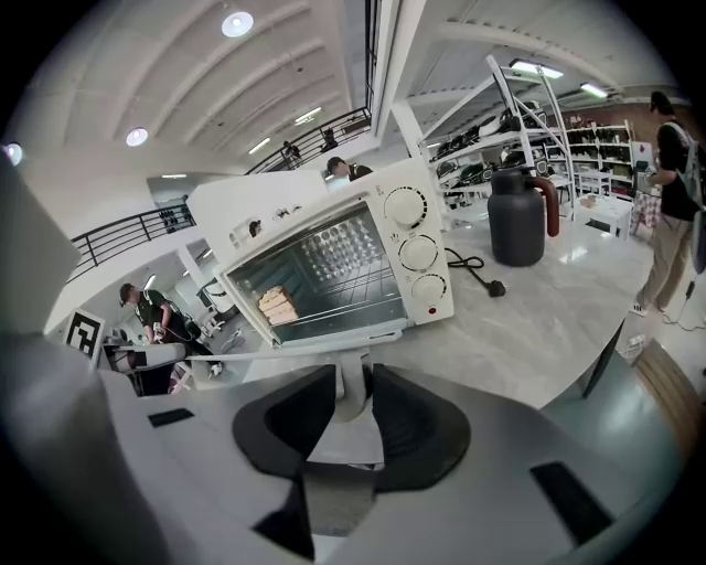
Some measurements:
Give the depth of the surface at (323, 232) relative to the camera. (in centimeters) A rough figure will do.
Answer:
47
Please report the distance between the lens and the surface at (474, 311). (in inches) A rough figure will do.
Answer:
11
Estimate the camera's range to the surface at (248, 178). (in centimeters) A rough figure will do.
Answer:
312
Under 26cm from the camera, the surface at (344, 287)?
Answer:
no
